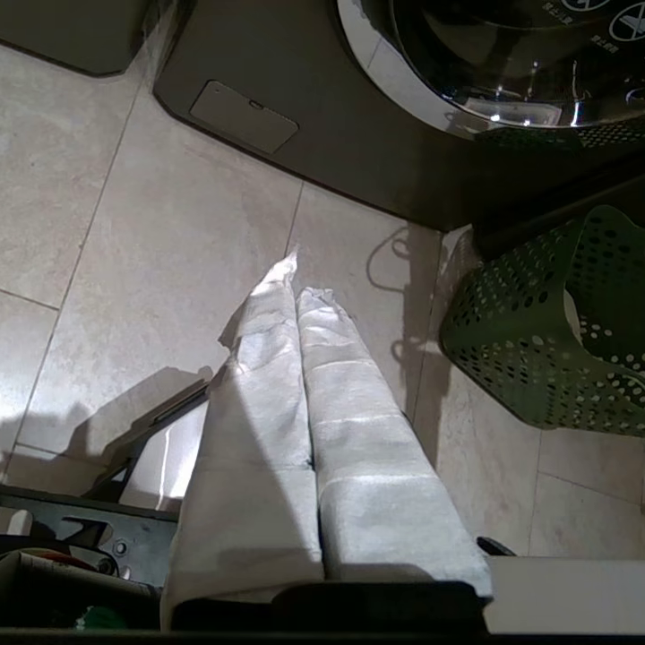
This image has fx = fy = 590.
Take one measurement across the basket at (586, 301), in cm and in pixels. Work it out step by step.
True span: about 40.6 cm
Edge pixels: (574, 427), (595, 208)
Span in the image = sqrt((595 - 574)^2 + (427 - 208)^2) = 220 px
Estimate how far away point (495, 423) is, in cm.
121.5
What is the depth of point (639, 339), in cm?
116.3
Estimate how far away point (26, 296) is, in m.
0.895
